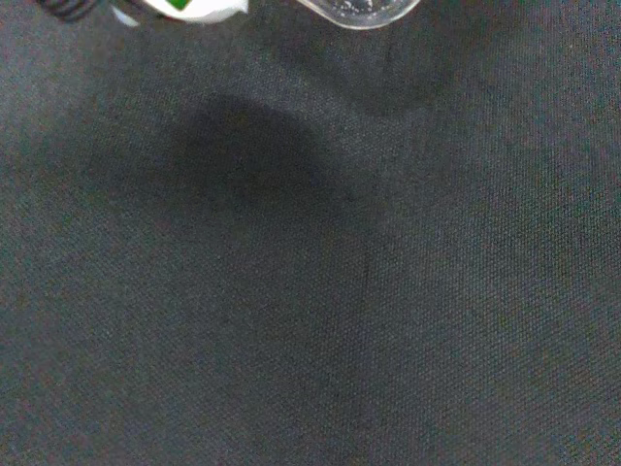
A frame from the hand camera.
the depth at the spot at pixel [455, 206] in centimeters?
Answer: 13.6 centimetres
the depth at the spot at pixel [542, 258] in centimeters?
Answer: 13.3 centimetres
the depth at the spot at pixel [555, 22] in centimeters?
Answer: 15.9 centimetres
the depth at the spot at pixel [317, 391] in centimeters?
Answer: 11.8 centimetres
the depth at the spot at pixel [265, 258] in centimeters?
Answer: 12.7 centimetres
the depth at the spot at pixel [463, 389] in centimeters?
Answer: 12.1 centimetres
